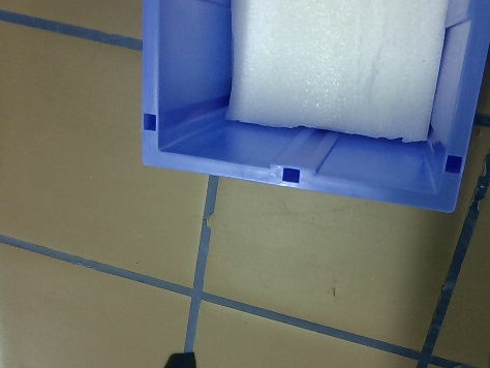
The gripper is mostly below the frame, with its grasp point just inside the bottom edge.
(1) Tell me whether the foam is above or below the gripper axis in the wrist view, and how far.
[A] 16.6cm down
[B] 16.6cm up
Solution: B
(2) Advance the TCP 40cm along its approach direction: would it remain short of the foam?
[A] No
[B] Yes
Solution: A
